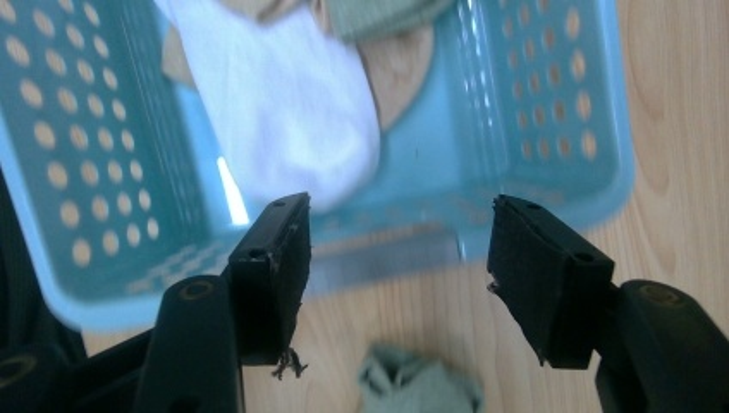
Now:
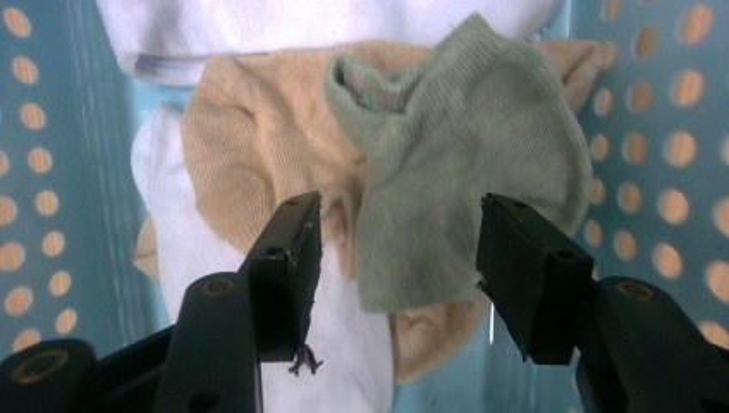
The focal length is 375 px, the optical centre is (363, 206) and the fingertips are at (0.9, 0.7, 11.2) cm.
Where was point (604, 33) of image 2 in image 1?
out of view
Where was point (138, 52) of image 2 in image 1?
out of view
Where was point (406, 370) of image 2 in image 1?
[386, 108]
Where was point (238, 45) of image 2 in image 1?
out of view
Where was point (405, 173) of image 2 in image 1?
out of view
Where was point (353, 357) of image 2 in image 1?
[342, 100]
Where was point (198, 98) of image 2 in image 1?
out of view
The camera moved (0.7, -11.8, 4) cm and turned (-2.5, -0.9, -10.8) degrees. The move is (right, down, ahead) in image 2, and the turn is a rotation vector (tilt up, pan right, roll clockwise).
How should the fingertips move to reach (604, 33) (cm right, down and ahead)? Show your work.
Match in image 1: out of view, so can't triangulate
Estimated depth ≈ 12.4 cm
Right of the camera = (x - centre x) · depth / focal length = (604 - 363) · 12.4 / 375 = 8.0 cm
Down from the camera = (y - centre y) · depth / focal length = (33 - 206) · 12.4 / 375 = -5.7 cm
From the fingertips = (right, down, depth) - fingertips = (8.0, -5.7, 12.4) - (0.9, 0.7, 11.2) = (7.1, -6.4, 1.2) cm
Would the fingertips close on that exact spot? no
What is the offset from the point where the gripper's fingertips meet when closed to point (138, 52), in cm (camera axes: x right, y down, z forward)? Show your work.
Match in image 1: out of view, so can't triangulate
Estimated depth ≈ 12.3 cm
Right of the camera = (x - centre x) · depth / focal length = (138 - 363) · 12.3 / 375 = -7.4 cm
Down from the camera = (y - centre y) · depth / focal length = (52 - 206) · 12.3 / 375 = -5.1 cm
From the fingertips = (right, down, depth) - fingertips = (-7.4, -5.1, 12.3) - (0.9, 0.7, 11.2) = (-8.3, -5.8, 1.1) cm
Would the fingertips close on that exact spot? no
